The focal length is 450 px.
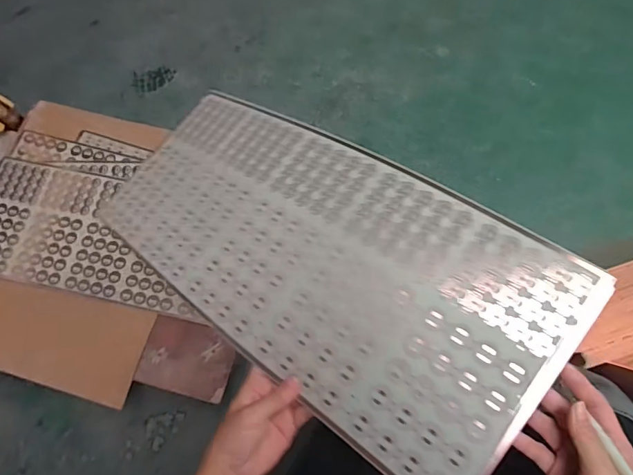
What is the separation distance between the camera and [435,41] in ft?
4.06

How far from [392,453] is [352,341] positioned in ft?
0.35

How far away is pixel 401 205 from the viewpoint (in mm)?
465

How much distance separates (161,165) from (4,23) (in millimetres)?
1142

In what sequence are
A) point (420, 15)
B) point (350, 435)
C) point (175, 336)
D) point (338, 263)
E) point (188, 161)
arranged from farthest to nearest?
point (420, 15) > point (175, 336) > point (188, 161) > point (338, 263) > point (350, 435)

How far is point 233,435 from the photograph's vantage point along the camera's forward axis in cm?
40.6

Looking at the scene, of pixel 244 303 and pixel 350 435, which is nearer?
pixel 350 435

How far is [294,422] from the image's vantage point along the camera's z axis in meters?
0.43

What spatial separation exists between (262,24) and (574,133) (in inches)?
35.11

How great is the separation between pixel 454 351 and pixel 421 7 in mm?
1173

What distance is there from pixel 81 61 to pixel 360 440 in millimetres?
1365

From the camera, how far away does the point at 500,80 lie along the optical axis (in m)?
1.21

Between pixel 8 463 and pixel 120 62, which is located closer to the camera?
pixel 8 463

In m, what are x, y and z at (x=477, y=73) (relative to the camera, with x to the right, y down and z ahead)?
(0.444, -0.448, 1.238)

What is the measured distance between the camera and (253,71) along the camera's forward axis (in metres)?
1.25

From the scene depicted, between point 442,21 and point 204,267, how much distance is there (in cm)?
109.6

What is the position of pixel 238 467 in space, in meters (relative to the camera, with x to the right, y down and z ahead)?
(-0.072, 0.212, 0.404)

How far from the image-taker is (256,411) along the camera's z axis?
16.09 inches

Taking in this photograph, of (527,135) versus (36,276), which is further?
(527,135)

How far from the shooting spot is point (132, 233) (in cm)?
61.8

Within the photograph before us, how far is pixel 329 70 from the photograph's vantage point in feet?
4.01

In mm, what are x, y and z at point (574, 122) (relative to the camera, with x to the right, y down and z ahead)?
(666, -296, 1133)

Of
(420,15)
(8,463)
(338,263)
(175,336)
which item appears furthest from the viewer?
(420,15)
